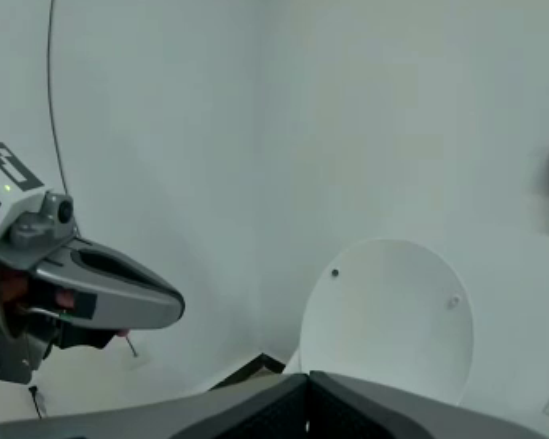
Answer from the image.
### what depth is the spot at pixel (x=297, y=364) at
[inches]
about 21.0 inches

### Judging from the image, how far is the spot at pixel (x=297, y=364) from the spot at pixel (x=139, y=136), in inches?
about 31.0 inches

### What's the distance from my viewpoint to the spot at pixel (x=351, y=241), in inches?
about 31.0 inches

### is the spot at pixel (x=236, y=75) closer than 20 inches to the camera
no

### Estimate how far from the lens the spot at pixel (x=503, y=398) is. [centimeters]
about 42.0 centimeters

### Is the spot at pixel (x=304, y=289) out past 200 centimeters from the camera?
no

